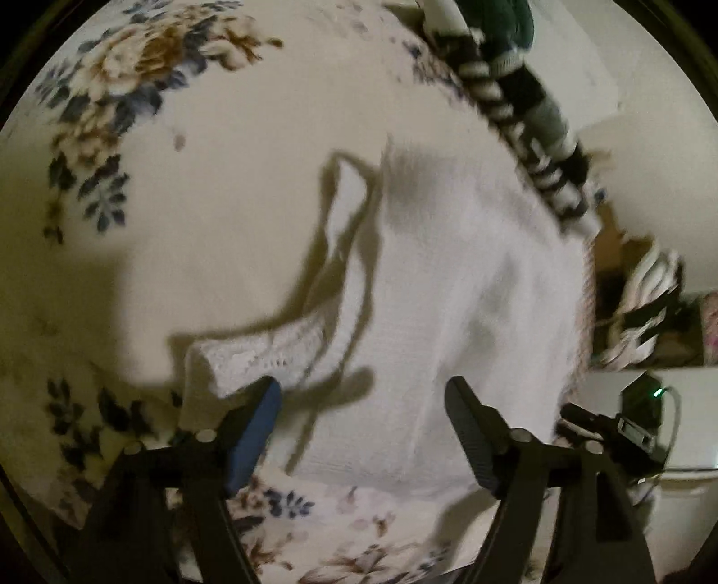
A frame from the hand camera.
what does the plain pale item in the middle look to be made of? It looks like soft woven or knitted fabric.
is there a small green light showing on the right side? Yes, there's a small green light on the dark device at the right.
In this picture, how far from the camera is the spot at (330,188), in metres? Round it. 0.22 meters
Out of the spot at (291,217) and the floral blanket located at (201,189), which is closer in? the floral blanket located at (201,189)
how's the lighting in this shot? Dim, with soft shadows
